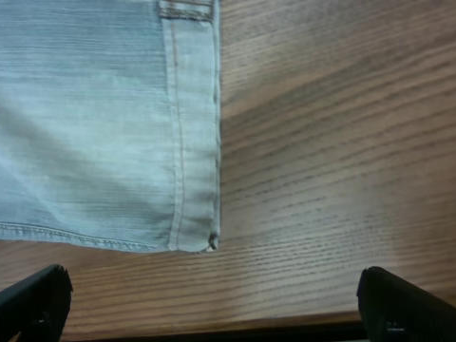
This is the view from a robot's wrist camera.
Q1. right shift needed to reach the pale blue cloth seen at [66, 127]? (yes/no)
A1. No

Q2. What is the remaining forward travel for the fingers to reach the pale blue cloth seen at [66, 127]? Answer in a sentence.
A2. Measured along the approach axis, the fingertips are short of the pale blue cloth seen at [66, 127] by 164 millimetres.

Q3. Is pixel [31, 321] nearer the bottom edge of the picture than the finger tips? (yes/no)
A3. Yes.

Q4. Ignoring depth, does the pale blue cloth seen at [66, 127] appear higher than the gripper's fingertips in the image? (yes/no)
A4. Yes.

